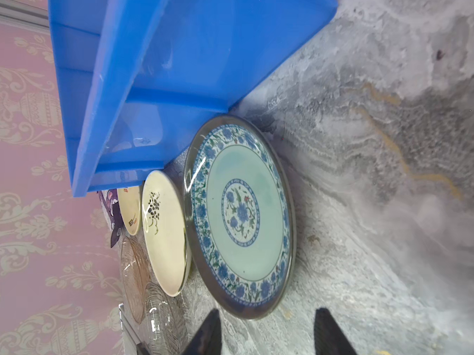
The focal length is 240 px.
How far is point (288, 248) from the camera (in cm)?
14.7
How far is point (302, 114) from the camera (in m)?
0.149
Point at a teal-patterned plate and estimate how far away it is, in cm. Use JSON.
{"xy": [240, 219], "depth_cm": 20.4}
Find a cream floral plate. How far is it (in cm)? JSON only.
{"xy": [169, 252], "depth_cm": 33.1}
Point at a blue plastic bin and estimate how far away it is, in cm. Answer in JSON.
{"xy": [164, 50], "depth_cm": 11.1}
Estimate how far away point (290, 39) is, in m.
0.131
